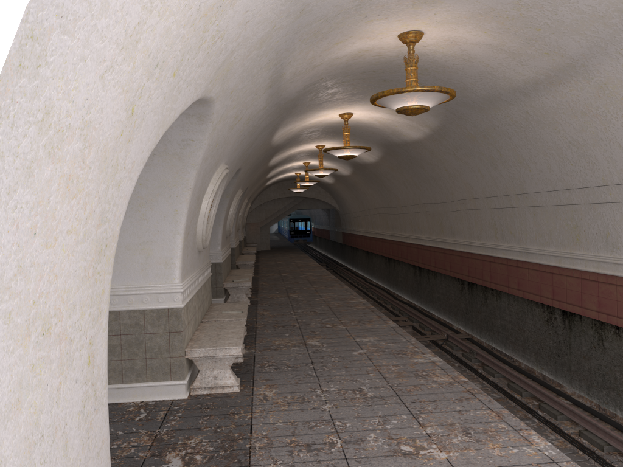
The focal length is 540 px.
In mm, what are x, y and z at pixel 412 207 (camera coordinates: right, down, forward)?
(3035, -798, 16262)

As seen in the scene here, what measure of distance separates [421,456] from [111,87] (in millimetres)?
3494

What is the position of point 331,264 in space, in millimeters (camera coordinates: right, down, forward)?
(1169, 1816, 31896)

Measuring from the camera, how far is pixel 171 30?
2.53m

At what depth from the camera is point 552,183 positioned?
27.3ft

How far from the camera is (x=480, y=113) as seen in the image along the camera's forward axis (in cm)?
866

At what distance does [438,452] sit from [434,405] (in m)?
1.05

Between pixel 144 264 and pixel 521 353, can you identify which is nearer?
pixel 144 264

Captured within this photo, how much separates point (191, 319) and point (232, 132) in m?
2.28

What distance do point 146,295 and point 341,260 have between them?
27403 millimetres

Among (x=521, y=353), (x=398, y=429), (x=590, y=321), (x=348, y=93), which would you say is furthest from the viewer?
(x=521, y=353)

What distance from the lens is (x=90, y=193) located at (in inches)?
94.0

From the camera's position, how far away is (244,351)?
773 centimetres

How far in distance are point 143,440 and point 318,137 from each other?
418 inches

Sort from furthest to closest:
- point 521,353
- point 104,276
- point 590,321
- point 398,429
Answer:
1. point 521,353
2. point 590,321
3. point 398,429
4. point 104,276

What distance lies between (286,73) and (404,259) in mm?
12553

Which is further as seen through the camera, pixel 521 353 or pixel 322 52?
pixel 521 353

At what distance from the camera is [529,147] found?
8.33 meters

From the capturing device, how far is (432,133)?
1090 cm

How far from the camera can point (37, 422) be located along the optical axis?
81.1 inches

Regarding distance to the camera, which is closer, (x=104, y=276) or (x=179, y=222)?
(x=104, y=276)

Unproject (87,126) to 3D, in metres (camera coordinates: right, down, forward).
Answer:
(-0.87, -0.42, 2.11)

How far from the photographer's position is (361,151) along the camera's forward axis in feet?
36.3
